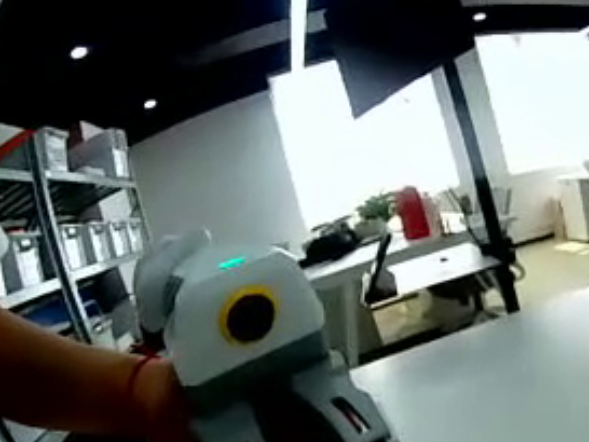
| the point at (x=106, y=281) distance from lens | 284.6 cm. |
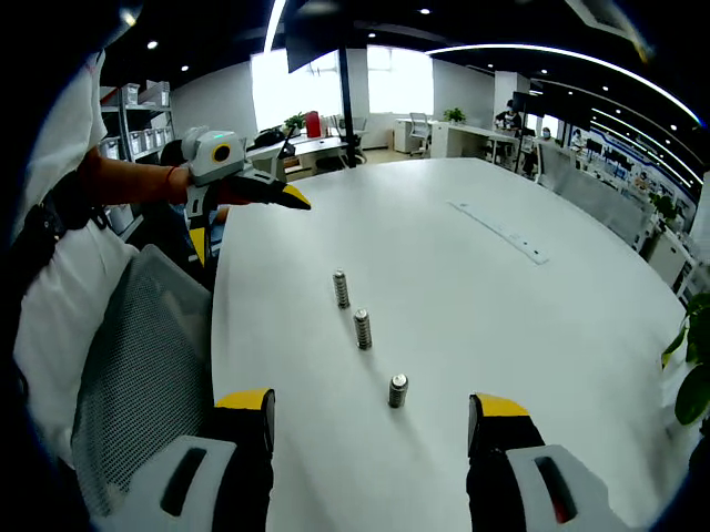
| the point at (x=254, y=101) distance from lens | 272.8 cm. |
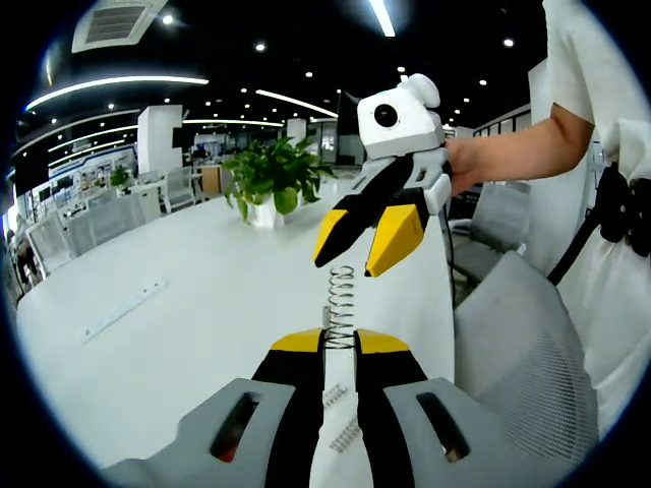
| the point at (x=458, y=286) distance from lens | 141.6 cm. |
